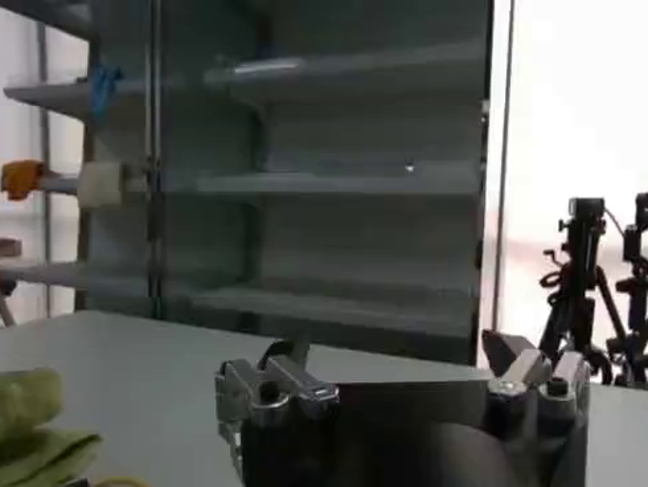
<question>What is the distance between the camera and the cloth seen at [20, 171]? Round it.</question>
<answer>161 centimeters</answer>
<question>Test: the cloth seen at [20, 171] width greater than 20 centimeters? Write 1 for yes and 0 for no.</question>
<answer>0</answer>
